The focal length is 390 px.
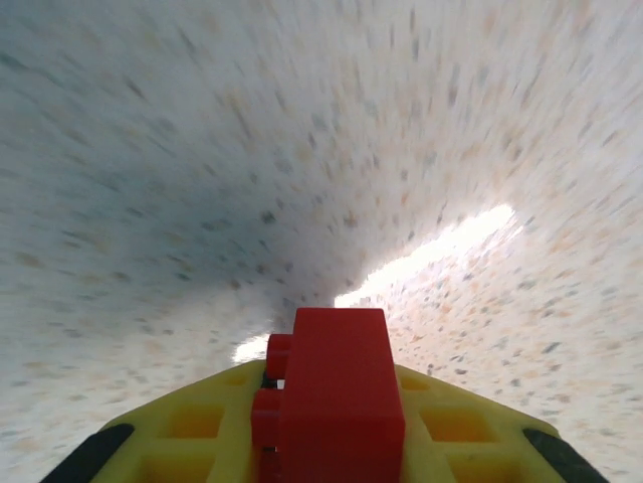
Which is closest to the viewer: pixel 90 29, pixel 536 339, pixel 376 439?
pixel 376 439

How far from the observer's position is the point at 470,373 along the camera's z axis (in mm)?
138

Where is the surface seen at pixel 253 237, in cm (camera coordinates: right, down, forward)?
(-2.0, -0.1, 11.5)

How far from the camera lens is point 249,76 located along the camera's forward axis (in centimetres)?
10.2

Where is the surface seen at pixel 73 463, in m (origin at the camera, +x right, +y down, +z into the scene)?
(-0.034, 0.030, 0.053)

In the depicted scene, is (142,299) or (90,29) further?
(142,299)

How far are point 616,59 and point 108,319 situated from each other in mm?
168

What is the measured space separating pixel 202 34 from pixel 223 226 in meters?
0.050

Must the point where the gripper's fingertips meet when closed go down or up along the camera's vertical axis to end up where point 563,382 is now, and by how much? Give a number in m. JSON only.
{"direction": "down", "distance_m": 0.019}

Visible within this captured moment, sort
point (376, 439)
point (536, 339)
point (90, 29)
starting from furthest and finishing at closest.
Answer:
point (536, 339) > point (90, 29) > point (376, 439)

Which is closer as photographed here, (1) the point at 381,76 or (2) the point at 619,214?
(1) the point at 381,76

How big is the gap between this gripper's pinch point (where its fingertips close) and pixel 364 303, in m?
0.037

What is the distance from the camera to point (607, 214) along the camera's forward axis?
4.97 inches

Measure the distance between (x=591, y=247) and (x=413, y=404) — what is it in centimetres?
9.8

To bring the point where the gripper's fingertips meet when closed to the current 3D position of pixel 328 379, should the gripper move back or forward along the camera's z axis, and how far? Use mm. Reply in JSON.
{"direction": "back", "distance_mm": 24}

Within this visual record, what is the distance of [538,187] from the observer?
121 mm

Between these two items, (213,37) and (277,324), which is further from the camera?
(277,324)

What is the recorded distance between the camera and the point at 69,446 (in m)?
0.128

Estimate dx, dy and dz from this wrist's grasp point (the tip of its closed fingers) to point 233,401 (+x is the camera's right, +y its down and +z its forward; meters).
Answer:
(-0.017, -0.005, -0.022)

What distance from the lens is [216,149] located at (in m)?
0.107

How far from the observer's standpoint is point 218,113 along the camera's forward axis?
0.341ft

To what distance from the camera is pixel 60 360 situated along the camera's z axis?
11.9 centimetres

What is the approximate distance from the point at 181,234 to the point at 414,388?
0.246ft

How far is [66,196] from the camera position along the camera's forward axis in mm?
106

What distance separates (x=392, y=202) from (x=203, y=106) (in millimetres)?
59

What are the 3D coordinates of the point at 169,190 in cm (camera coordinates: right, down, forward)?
(-4.2, -1.4, 10.8)

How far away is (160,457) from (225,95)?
0.084 m
